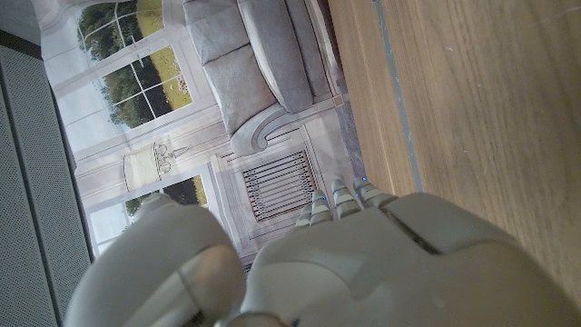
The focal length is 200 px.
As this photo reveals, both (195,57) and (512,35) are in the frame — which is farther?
(195,57)

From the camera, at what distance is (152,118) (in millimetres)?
610

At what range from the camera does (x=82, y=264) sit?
1.08m

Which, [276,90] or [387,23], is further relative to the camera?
[276,90]

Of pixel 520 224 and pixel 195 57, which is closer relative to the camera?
pixel 520 224

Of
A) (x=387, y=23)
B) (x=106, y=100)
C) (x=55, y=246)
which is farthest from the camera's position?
(x=55, y=246)

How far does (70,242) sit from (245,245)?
114.2cm

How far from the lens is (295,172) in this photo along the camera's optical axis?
0.56 metres

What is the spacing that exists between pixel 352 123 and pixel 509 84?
1.352 ft

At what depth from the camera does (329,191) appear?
552mm

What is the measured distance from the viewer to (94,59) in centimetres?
59.5

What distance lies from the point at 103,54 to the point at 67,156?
2.978 feet

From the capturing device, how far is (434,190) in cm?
24.9

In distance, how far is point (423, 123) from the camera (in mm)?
241

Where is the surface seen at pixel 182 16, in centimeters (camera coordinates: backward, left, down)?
(-56.4, 29.1, -39.1)

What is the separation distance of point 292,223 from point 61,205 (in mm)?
1306

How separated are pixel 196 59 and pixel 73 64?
1.284ft

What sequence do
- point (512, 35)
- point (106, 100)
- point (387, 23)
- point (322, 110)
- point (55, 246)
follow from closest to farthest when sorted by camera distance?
point (512, 35) < point (387, 23) < point (322, 110) < point (106, 100) < point (55, 246)

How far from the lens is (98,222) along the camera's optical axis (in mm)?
612

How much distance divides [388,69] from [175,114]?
570 mm

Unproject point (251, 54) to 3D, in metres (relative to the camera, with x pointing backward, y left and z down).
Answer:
(-0.555, 0.097, -0.290)

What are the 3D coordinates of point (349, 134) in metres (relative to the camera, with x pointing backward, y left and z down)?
(-0.546, -0.172, -0.085)

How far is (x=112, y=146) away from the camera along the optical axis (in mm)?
629
